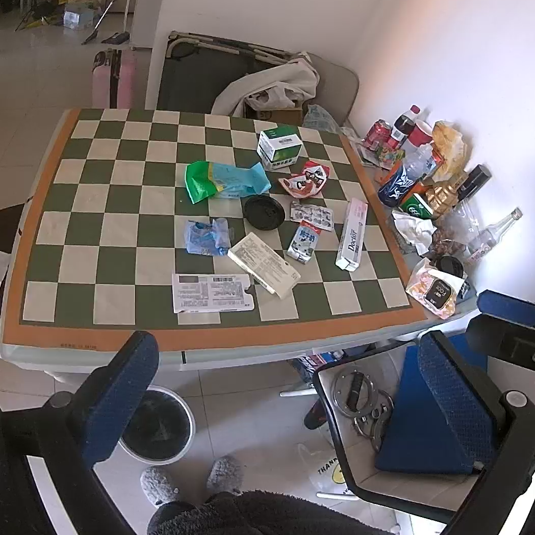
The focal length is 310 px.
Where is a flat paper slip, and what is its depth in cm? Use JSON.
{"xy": [211, 293], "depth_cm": 57.7}
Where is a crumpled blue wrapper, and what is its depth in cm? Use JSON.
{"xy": [206, 237], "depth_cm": 63.8}
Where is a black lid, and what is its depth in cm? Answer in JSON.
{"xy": [263, 212], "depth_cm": 73.3}
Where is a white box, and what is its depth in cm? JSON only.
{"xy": [265, 263], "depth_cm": 65.9}
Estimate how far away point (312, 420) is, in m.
1.131
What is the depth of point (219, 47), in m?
1.217
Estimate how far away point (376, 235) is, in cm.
84.4
